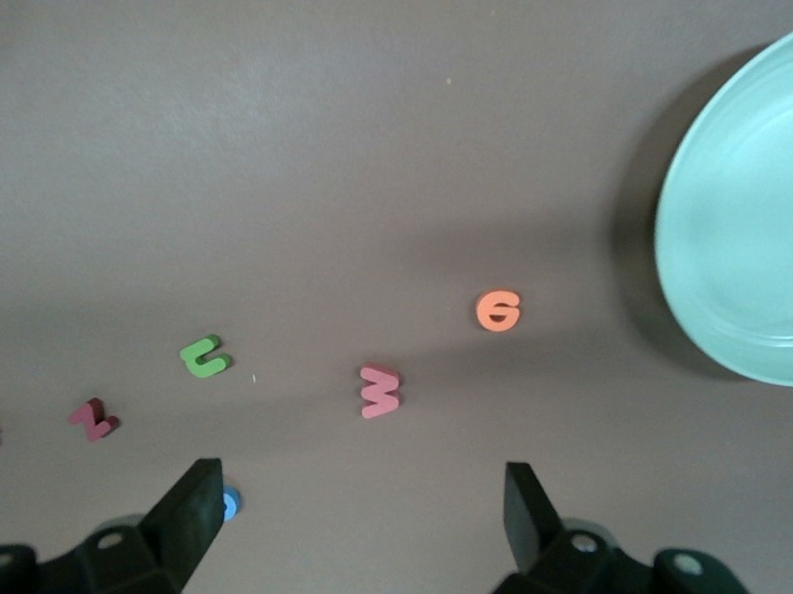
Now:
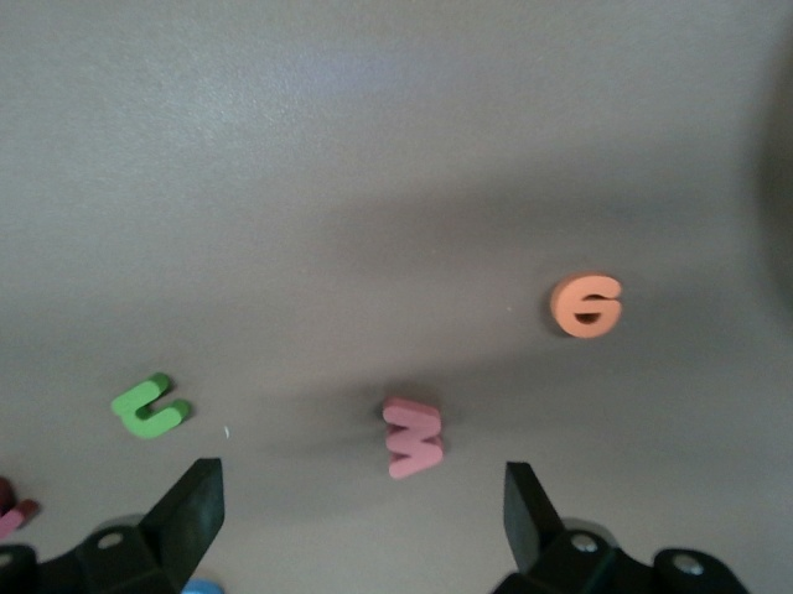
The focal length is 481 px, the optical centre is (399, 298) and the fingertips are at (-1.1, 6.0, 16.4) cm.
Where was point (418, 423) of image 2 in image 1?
[384, 380]
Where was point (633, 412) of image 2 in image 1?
[528, 385]
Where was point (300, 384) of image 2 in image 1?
[306, 349]
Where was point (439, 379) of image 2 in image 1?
[399, 353]
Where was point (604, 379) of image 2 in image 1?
[509, 360]
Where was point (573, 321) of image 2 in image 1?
[488, 319]
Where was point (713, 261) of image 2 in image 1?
[582, 287]
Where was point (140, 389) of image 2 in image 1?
[200, 343]
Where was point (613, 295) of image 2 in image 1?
[515, 304]
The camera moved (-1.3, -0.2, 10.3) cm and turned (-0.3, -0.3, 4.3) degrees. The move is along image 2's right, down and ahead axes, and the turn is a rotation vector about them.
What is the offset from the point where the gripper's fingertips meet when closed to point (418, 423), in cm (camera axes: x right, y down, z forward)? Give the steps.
Same point in image 1: (384, 380)
Lens distortion: small
Corrected for the turn = (384, 380) rotated by (0.3, 0.3, -4.3) degrees = (393, 378)
Disparity in y = 378 - 423 = -45 px
Pixels from centre = 378 - 298 = 80 px
Depth = (focal length * move down - pixels from centre * move ahead) / disparity = (481 * (-0.2) - 80 * 10.3) / (-45) = (-96.2 - 824) / (-45) = -920.2 / (-45) = 20.4 cm
Right of the camera = (x - centre x) * depth / focal length = (418 - 399) * 20.4 / 481 = 0.8 cm
Down from the camera = (y - centre y) * depth / focal length = (423 - 298) * 20.4 / 481 = 5.3 cm
Offset = (right, down, depth) - fingertips = (0.8, 5.3, 20.4) - (-1.1, 6.0, 16.4) = (1.9, -0.7, 4.0) cm
Between the fingers? no
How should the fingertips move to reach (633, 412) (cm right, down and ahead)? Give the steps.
Same point in image 1: (528, 385)
Lens distortion: small
Corrected for the turn = (528, 385) rotated by (0.3, 0.3, -4.3) degrees = (537, 373)
Disparity in x = 537 - 633 = -96 px
Pixels from centre = 537 - 399 = 138 px
Depth = (focal length * move right - pixels from centre * move ahead) / disparity = (481 * (-1.3) - 138 * 10.3) / (-96) = (-625.3 - 1421.4) / (-96) = -2046.7 / (-96) = 21.3 cm
Right of the camera = (x - centre x) * depth / focal length = (633 - 399) * 21.3 / 481 = 10.4 cm
Down from the camera = (y - centre y) * depth / focal length = (412 - 298) * 21.3 / 481 = 5.0 cm
Offset = (right, down, depth) - fingertips = (10.4, 5.0, 21.3) - (-1.1, 6.0, 16.4) = (11.5, -1.0, 4.9) cm
Between the fingers? no
